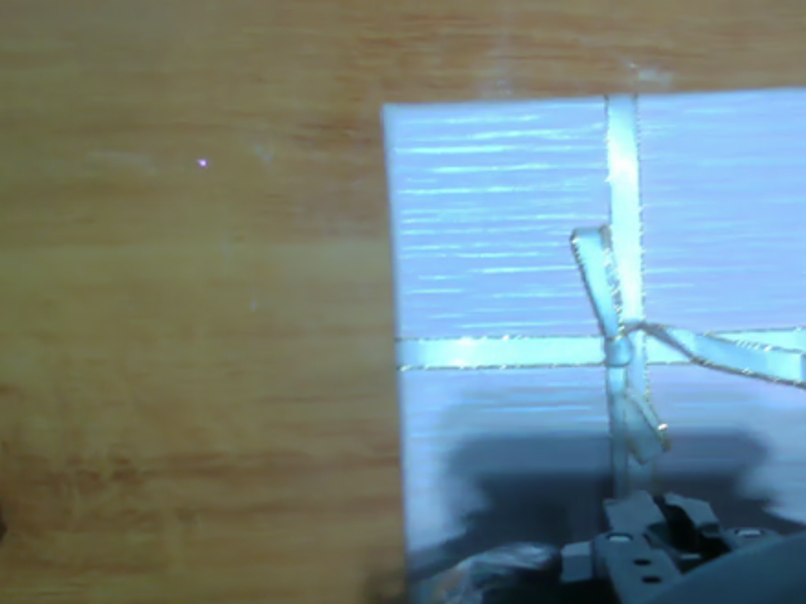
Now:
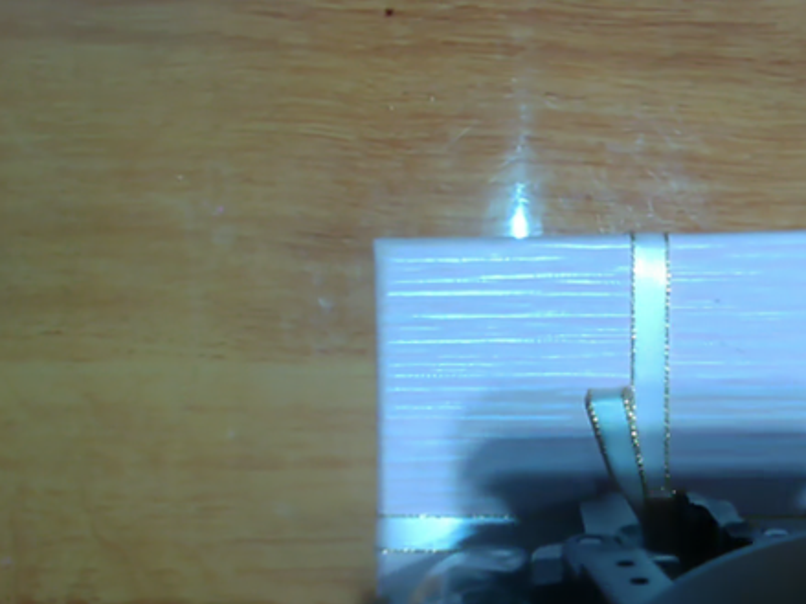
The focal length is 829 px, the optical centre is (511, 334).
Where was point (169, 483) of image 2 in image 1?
[199, 352]
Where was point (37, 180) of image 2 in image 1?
[67, 82]
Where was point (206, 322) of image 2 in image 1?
[226, 207]
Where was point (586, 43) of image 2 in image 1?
out of view
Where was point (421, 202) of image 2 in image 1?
[415, 95]
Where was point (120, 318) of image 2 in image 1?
[147, 205]
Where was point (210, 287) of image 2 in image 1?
[228, 176]
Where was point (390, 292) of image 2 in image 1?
[390, 177]
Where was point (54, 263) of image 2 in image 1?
[85, 157]
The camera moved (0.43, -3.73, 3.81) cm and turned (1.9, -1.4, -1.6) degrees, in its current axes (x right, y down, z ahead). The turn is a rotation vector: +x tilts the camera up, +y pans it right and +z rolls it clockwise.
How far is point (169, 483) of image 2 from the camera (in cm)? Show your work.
Match in image 1: (199, 352)
Lens distortion: small
With the camera's turn undone = (199, 352) rotated by (-1.9, 1.4, 1.6) degrees = (221, 371)
Disparity in y = 371 - 483 = -112 px
Pixels from centre = 371 - 334 = 37 px
Depth = (focal length · move down - pixels from centre · move ahead) / disparity = (829 · (-3.73) - 37 · 3.81) / (-112) = (-3092.17 - 140.97) / (-112) = -3233.14 / (-112) = 28.9 cm
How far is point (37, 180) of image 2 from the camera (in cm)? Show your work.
Match in image 1: (67, 82)
Lens distortion: small
With the camera's turn undone = (67, 82) rotated by (-1.9, 1.4, 1.6) degrees = (103, 103)
Disparity in y = 103 - 180 = -77 px
Pixels from centre = 103 - 334 = -231 px
Depth = (focal length · move down - pixels from centre · move ahead) / disparity = (829 · (-3.73) - (-231) · 3.81) / (-77) = (-3092.17 - (-880.11)) / (-77) = -2212.06 / (-77) = 28.7 cm
